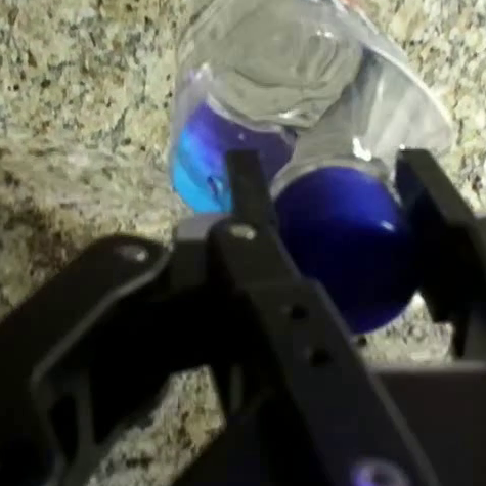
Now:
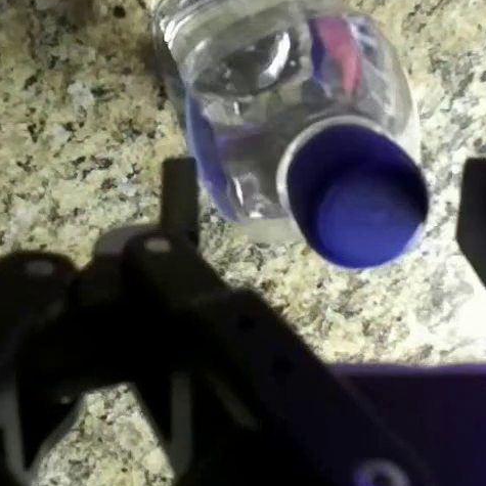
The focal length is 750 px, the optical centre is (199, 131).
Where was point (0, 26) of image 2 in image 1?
out of view
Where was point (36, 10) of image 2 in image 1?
out of view
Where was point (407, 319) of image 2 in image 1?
out of view
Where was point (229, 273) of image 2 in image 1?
out of view
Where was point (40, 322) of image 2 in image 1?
on the gripper
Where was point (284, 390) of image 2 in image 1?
on the gripper
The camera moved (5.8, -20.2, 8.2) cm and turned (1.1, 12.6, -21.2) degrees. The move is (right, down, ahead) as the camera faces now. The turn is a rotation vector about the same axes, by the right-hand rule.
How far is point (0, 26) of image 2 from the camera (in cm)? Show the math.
Same point in image 1: out of view, so can't triangulate
Estimated depth ≈ 31.9 cm
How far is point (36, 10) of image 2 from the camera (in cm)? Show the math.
Same point in image 1: out of view, so can't triangulate
Estimated depth ≈ 31.9 cm
